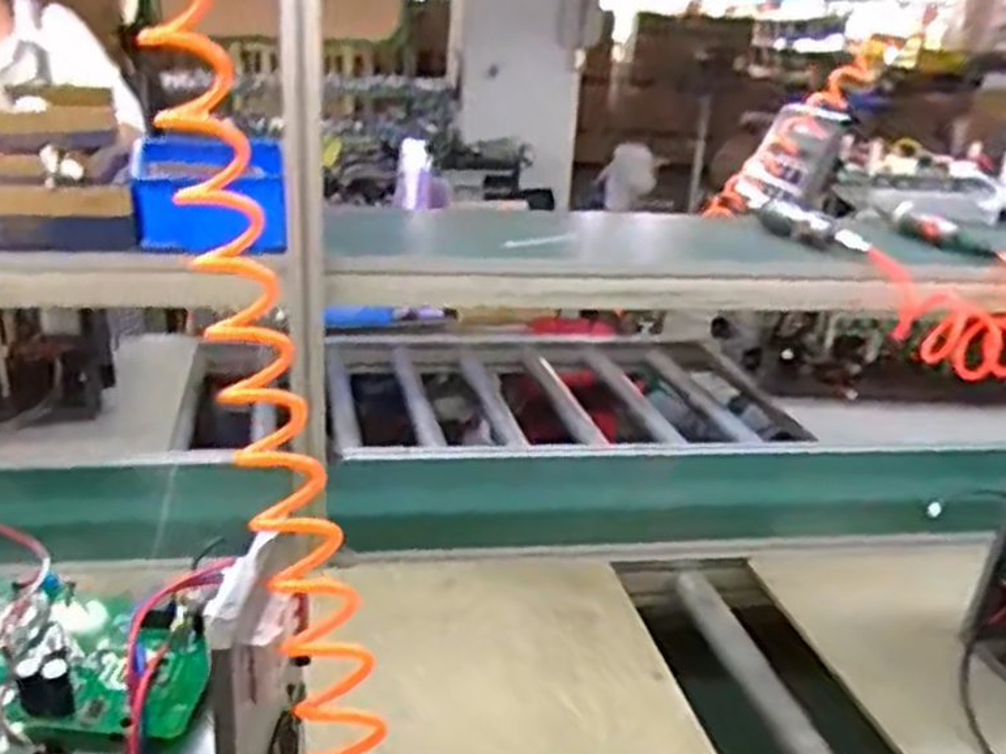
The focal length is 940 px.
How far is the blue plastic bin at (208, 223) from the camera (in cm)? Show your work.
Edge pixels: (131, 194), (285, 194)
Physical size: about 19.3 cm
Size in pixels = 285 - 131 = 154 px
Distance from the camera = focal length * physical size / size in pixels = 940 * 19.3 / 154 = 117.8 cm
